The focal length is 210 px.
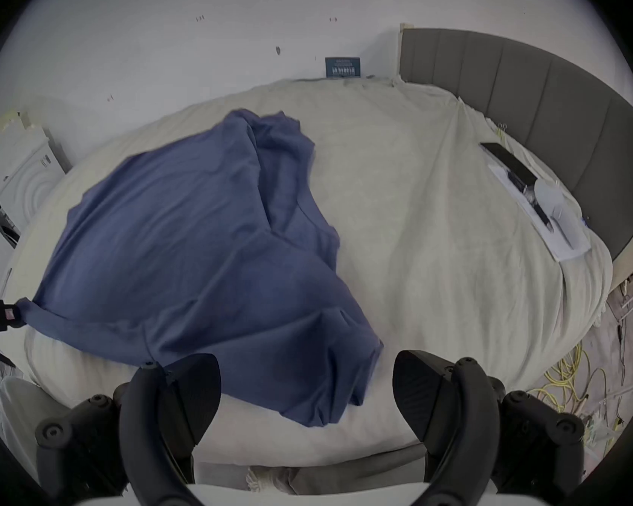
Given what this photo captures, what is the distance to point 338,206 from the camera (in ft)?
0.799

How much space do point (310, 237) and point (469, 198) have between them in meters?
0.230

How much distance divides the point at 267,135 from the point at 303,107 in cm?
24.0

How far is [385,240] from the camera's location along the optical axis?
0.696 feet

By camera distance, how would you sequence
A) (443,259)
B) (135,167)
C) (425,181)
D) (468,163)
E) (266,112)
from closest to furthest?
1. (443,259)
2. (425,181)
3. (468,163)
4. (135,167)
5. (266,112)

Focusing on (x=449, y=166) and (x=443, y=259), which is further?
(x=449, y=166)

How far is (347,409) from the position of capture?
5.18 inches

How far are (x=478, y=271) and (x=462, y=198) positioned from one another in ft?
0.376

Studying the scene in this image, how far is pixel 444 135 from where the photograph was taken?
34.2 cm

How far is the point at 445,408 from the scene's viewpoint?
6.3cm

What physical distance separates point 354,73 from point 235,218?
111.4 centimetres

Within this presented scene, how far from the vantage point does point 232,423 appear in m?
0.128

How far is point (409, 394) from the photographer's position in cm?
9.5

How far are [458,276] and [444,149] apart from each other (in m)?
0.261

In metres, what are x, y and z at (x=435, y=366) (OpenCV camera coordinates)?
(0.058, 0.054, 0.083)

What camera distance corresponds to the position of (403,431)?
117 millimetres

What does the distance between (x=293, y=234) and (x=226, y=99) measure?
839 millimetres

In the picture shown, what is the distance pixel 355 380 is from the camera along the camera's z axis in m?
0.127

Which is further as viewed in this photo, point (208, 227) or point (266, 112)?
point (266, 112)

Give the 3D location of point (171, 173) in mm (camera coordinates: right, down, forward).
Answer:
(-262, -146, 312)

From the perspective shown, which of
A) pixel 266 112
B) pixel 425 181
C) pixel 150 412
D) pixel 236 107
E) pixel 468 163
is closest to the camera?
pixel 150 412

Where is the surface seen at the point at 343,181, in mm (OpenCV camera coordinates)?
(35, -94, 270)

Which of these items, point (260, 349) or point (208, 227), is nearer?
point (260, 349)
